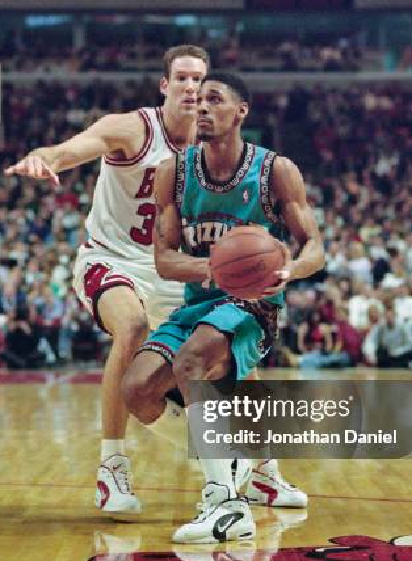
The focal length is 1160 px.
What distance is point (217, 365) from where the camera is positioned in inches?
185

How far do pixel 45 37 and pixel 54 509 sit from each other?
25.2m

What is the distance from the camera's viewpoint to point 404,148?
24.8m

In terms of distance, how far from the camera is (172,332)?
4908mm

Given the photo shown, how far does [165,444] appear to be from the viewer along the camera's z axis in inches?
303

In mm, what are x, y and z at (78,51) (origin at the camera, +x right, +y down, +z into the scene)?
(-3102, -5553, 28150)

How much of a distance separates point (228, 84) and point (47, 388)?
7896mm

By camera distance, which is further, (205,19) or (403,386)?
(205,19)

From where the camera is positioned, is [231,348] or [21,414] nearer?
[231,348]

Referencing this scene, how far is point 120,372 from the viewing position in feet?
17.4

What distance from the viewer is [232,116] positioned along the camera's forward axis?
16.0 ft

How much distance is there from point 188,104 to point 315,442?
2196 millimetres

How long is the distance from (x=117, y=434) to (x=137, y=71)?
22.9m

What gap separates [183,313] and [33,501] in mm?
1212

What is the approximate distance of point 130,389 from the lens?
15.7 ft

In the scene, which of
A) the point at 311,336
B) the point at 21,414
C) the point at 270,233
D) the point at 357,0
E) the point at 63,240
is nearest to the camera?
the point at 270,233

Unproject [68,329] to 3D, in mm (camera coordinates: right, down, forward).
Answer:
(-1888, 678, 15971)

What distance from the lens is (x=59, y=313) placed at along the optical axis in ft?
51.8

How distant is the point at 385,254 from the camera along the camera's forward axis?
18.2 m

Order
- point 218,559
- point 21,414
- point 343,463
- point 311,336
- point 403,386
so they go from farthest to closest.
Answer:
point 311,336, point 403,386, point 21,414, point 343,463, point 218,559

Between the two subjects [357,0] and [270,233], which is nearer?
[270,233]

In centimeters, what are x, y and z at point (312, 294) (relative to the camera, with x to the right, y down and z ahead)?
(149, 19, 1606)

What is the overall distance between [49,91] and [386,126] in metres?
7.76
